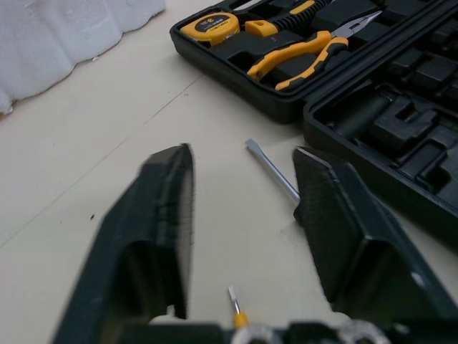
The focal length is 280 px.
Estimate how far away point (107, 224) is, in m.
0.06
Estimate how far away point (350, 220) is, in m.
0.06
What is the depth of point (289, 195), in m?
0.20
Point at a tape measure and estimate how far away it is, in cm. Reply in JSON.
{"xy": [213, 28], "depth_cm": 28.8}
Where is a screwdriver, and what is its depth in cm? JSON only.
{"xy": [240, 319], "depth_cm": 14.9}
